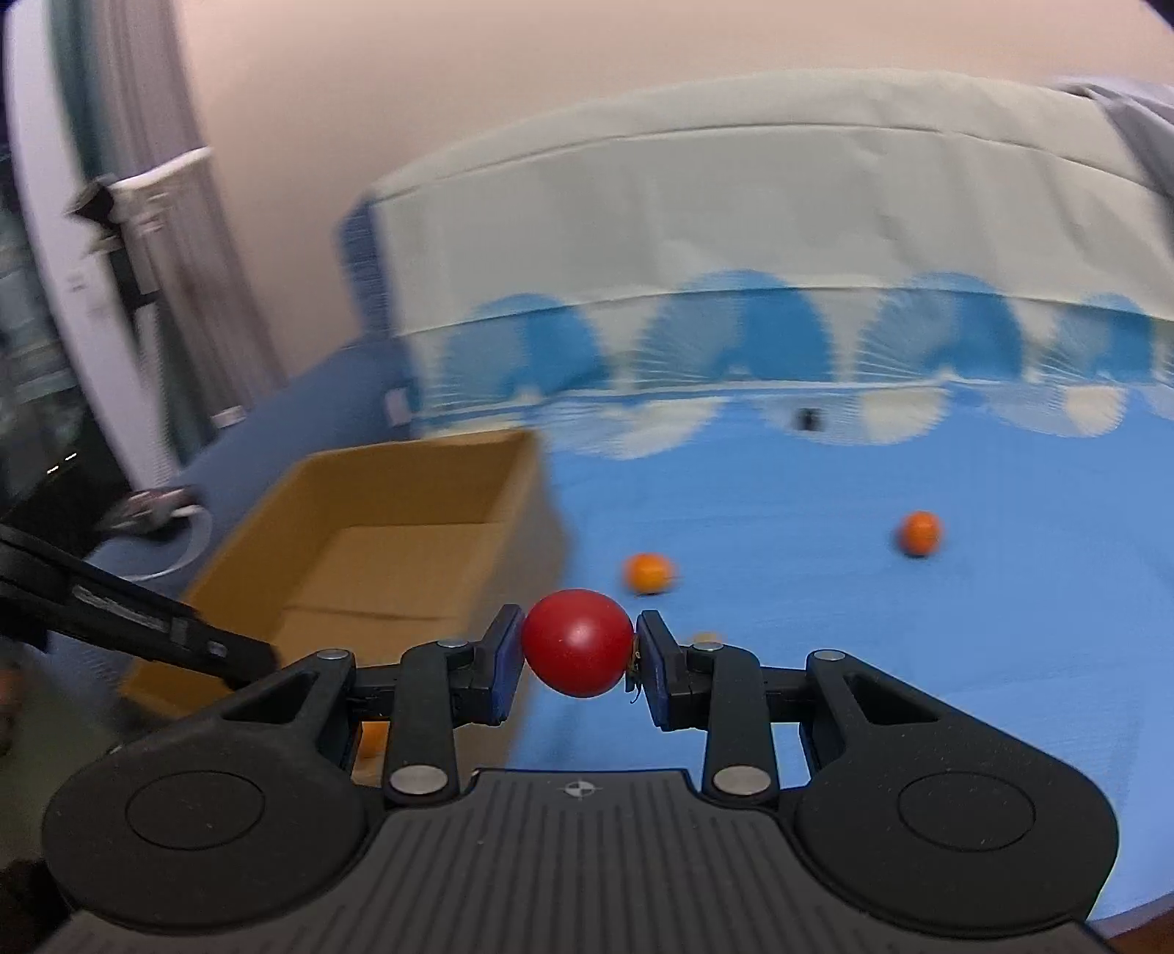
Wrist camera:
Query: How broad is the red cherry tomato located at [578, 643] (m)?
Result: 0.027 metres
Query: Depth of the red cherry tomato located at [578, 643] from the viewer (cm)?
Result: 12.4 centimetres
